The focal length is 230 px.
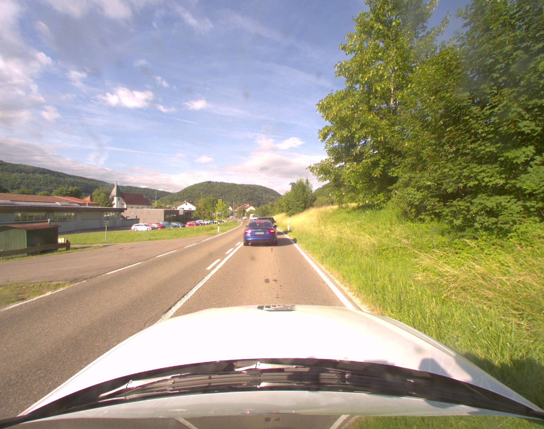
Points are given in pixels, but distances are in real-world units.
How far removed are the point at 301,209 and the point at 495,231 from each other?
1557 inches

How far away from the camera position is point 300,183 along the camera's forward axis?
46.0m

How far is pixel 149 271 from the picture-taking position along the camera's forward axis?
6671 mm

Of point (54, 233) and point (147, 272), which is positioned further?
point (54, 233)

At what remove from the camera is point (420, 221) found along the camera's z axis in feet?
32.7

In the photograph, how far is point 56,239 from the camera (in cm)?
1707

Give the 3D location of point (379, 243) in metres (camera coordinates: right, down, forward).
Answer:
(3.85, 1.02, 8.37)

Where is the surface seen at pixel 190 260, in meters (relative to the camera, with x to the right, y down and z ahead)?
(-2.93, 1.64, 8.48)

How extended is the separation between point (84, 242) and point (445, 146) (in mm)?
30290

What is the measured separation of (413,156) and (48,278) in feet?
41.3

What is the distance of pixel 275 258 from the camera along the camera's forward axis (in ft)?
28.2

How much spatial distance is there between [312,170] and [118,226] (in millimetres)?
61449

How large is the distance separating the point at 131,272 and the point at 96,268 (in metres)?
1.87

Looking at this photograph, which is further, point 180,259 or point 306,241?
point 306,241

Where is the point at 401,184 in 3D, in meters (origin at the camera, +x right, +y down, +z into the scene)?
(5.74, -1.31, 10.36)

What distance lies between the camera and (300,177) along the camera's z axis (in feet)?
151

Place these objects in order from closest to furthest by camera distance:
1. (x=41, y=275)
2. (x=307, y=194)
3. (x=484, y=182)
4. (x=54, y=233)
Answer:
(x=484, y=182) → (x=41, y=275) → (x=54, y=233) → (x=307, y=194)

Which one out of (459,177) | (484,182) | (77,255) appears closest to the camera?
(484,182)

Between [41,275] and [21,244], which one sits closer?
[41,275]

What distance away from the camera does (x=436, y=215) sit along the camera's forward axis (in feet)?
30.7

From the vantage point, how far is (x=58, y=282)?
236 inches

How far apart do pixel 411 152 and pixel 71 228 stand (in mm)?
58442

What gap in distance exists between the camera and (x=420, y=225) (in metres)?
9.35
